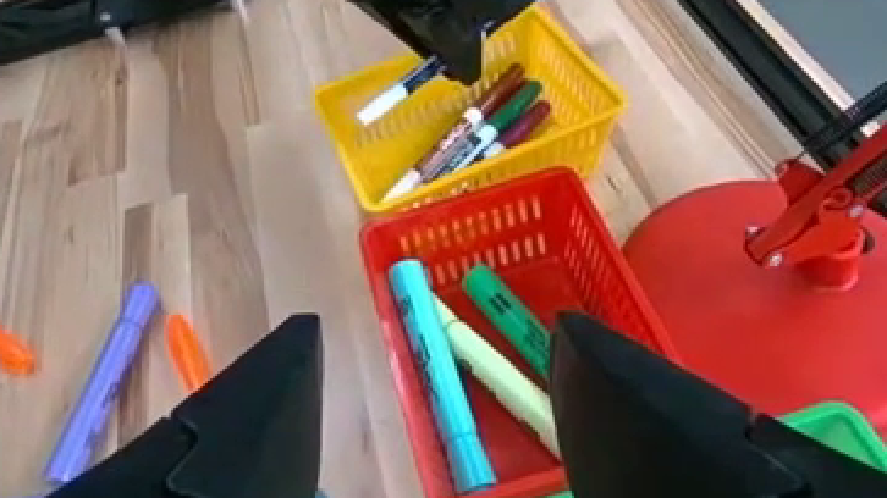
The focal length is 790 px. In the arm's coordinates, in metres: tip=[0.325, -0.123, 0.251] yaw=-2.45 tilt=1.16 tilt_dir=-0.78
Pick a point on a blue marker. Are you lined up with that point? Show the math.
Blue marker: pixel (411, 289)
Going straight down, the gripper lands: below the image
Offset right in the image ≈ -0.037 m
Offset up in the image ≈ 0.184 m
Image right, in the arm's axes = (cos(yaw), sin(yaw)) = (cos(-2.45), sin(-2.45)) = (-0.770, -0.638)
Image up, in the arm's axes = (-sin(yaw), cos(yaw)) = (0.638, -0.770)
Move = offset right × image right + offset up × image up = -0.037 × (-0.770, -0.638) + 0.184 × (0.638, -0.770) = (0.146, -0.118) m
New position = tip + move = (0.325, -0.123) + (0.146, -0.118) = (0.471, -0.241) m
Length of the move = √(0.146² + (-0.118)²) = 0.188 m
Lined up (within 0.02 m)? 0.188 ≥ 0.02, so no
